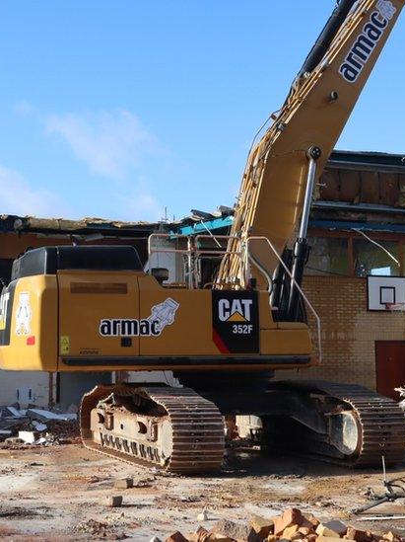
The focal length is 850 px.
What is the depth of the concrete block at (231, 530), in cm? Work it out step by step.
Endpoints: (213, 525), (251, 538)
Actual span ≈ 29.0 cm
Span in pixels = √((251 - 213)² + (538 - 525)²) = 40 px
Distance from the camera = focal length × actual span / span in pixels = 850 × 29.0 / 40 = 616.2 cm
